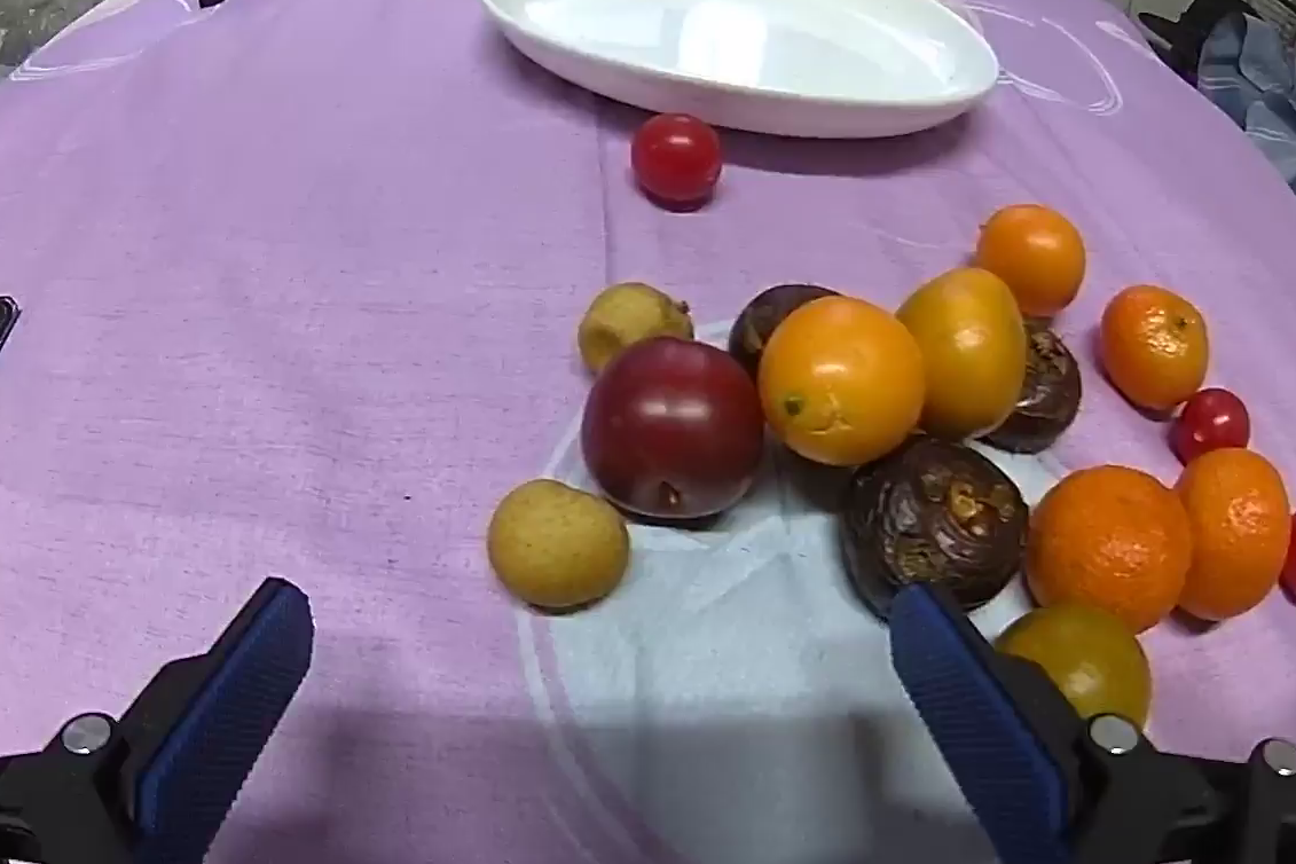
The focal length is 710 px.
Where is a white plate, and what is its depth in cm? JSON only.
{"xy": [733, 31], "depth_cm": 33.0}
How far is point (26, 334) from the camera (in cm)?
18.2
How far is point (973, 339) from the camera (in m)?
0.142
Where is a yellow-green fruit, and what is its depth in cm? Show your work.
Pixel: (555, 537)
Edge pixels: (489, 522), (623, 573)
Apparent size = √((623 − 489)² + (573 − 522)²) = 143 px
True size ≈ 2.8 cm
Distance from the camera = focal length × true size ÷ apparent size = 710 × 2.8 ÷ 143 = 13.9 cm
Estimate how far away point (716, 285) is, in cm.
20.6
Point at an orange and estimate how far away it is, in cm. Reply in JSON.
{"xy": [841, 372], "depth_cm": 12.7}
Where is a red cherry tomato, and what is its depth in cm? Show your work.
Pixel: (676, 155)
Edge pixels: (631, 159), (721, 159)
Apparent size = 721 − 631 = 90 px
True size ≈ 2.9 cm
Distance from the camera = focal length × true size ÷ apparent size = 710 × 2.9 ÷ 90 = 22.9 cm
